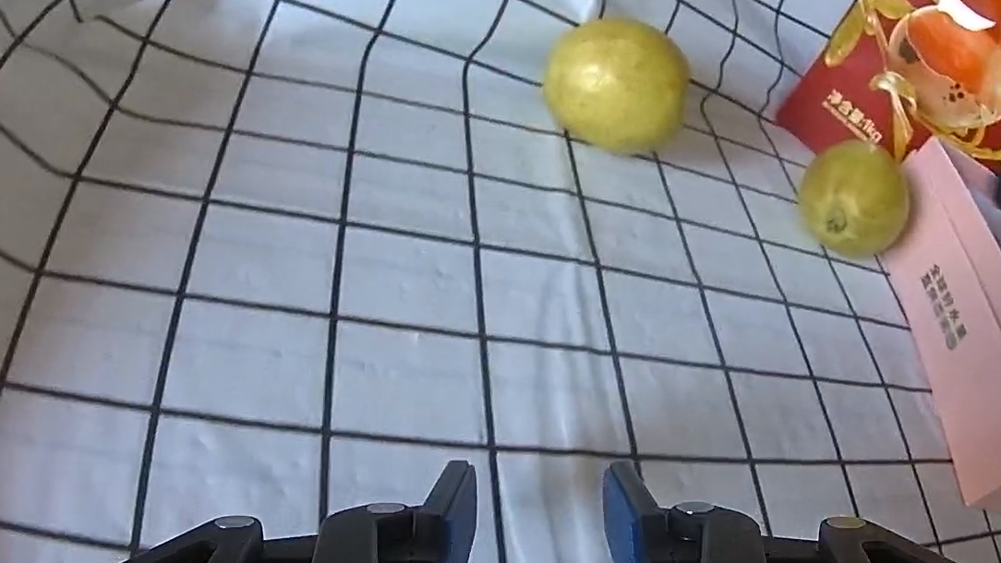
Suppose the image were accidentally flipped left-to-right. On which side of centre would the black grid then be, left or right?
right
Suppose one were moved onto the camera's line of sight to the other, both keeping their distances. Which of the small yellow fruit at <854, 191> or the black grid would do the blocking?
the black grid
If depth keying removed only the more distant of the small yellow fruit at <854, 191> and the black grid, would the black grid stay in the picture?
yes
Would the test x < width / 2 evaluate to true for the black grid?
yes
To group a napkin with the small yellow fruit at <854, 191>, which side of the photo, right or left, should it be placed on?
right
